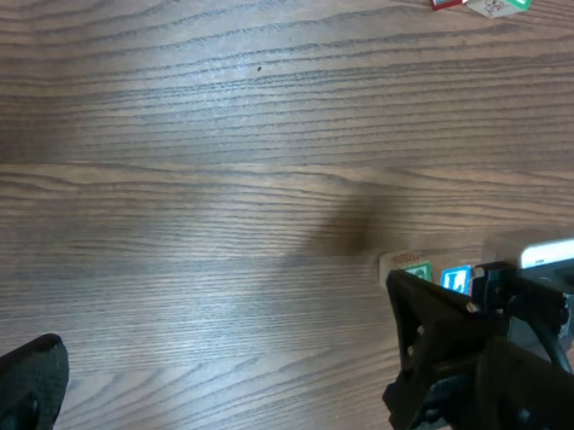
- Give me the fingertip distance to the blue-L block near (x=456, y=277). (in inches)
- Around 11.3 inches.
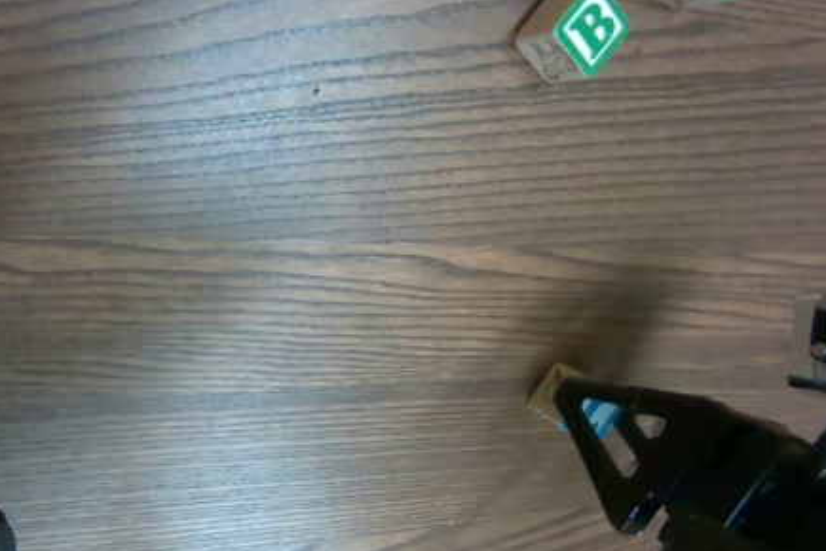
- Give me the fingertip distance to the block near (x=572, y=37). (in inches)
- Around 9.9 inches.
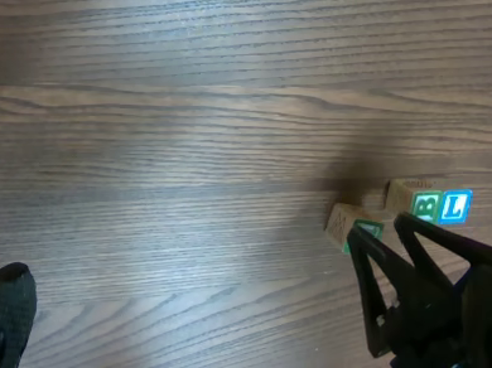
- Give me the fingertip distance to the blue-L block near (x=456, y=206). (in inches)
- Around 11.8 inches.
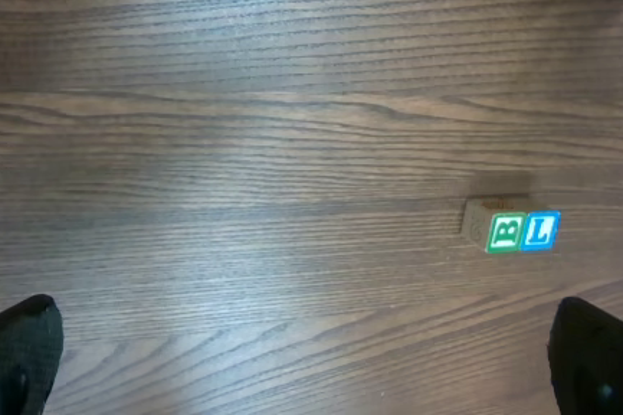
- Give me the fingertip distance to the green-faced block near (x=508, y=221). (in inches)
- Around 10.9 inches.
